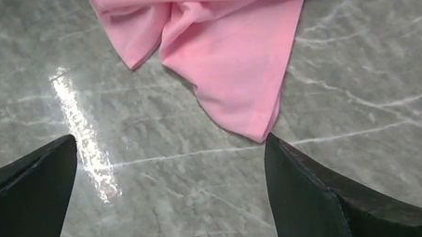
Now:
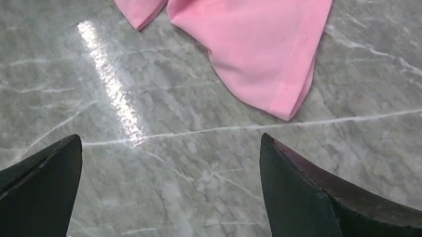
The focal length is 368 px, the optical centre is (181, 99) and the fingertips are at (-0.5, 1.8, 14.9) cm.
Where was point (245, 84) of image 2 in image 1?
[225, 113]
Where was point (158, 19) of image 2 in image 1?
[150, 61]
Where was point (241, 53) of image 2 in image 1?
[222, 88]
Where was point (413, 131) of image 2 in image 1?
[360, 148]
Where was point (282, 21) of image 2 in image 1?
[253, 63]
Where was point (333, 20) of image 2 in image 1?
[293, 62]
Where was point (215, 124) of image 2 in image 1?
[200, 147]
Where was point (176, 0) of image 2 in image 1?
[166, 46]
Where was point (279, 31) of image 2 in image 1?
[251, 70]
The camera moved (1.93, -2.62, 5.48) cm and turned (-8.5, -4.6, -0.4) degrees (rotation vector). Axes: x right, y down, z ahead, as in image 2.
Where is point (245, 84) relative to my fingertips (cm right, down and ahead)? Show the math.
In image 1: (225, 113)
Lens distortion: small
Corrected for the turn = (225, 113) rotated by (8.5, 4.6, 0.4) degrees = (256, 58)
Parallax in y = 58 − 84 = -26 px
Pixels from centre = 58 − 99 = -41 px
Depth = (focal length × move down − pixels from centre × move ahead) / parallax = (368 × (-2.62) − (-41) × 5.48) / (-26) = (-964.16 − (-224.68)) / (-26) = -739.48 / (-26) = 28.4 cm
Right of the camera = (x − centre x) × depth / focal length = (245 − 181) × 28.4 / 368 = 4.9 cm
Down from the camera = (y − centre y) × depth / focal length = (84 − 99) × 28.4 / 368 = -1.2 cm
Offset = (right, down, depth) − fingertips = (4.9, -1.2, 28.4) − (-0.5, 1.8, 14.9) = (5.4, -3.0, 13.5) cm
Between the fingers? no
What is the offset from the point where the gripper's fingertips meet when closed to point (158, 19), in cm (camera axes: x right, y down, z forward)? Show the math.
In image 1: (150, 61)
Lens distortion: small
Corrected for the turn = (150, 61) rotated by (8.5, 4.6, 0.4) degrees = (180, 5)
Parallax in x = 180 − 158 = 22 px
Pixels from centre = 180 − 181 = -1 px
Depth = (focal length × move right − pixels from centre × move ahead) / parallax = (368 × 1.93 − (-1) × 5.48) / 22 = (710.24 − (-5.48)) / 22 = 715.72 / 22 = 32.5 cm
Right of the camera = (x − centre x) × depth / focal length = (158 − 181) × 32.5 / 368 = -2.0 cm
Down from the camera = (y − centre y) × depth / focal length = (19 − 99) × 32.5 / 368 = -7.1 cm
Offset = (right, down, depth) − fingertips = (-2.0, -7.1, 32.5) − (-0.5, 1.8, 14.9) = (-1.5, -8.9, 17.6) cm
Between the fingers? no
